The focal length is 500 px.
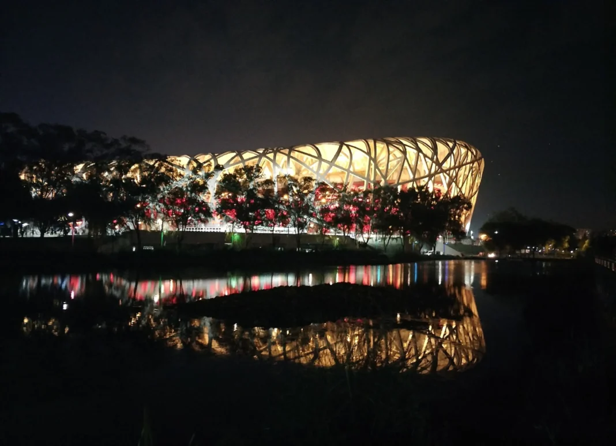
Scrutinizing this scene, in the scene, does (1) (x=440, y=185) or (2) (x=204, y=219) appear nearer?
(2) (x=204, y=219)

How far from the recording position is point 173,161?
44.2m

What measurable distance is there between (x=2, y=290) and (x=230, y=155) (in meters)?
58.3

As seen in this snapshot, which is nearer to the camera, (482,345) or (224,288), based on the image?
(482,345)

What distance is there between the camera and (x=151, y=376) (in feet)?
21.9

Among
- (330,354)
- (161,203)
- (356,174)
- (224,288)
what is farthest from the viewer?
(356,174)

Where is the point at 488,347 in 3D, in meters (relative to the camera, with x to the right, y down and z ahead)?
(3.19, 2.19, 8.82)

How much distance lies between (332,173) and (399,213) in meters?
23.5

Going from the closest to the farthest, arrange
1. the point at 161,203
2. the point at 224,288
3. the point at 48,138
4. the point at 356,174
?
the point at 224,288 < the point at 48,138 < the point at 161,203 < the point at 356,174

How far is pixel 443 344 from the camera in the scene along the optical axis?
8.76 m

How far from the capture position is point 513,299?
1642 cm

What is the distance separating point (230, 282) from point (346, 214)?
27094 millimetres

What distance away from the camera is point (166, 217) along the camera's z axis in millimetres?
38375

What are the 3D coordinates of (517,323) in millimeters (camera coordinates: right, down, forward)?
(4801, 2311, 11492)

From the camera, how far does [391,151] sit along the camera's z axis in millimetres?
72312

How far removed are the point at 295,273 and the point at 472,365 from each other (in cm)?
1990

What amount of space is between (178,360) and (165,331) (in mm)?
2358

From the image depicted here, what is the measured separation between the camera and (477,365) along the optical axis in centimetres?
745

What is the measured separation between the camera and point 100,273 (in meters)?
24.3

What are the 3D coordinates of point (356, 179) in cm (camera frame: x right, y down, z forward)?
(689, -616, 7075)

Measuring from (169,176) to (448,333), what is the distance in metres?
29.3

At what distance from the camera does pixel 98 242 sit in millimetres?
38219
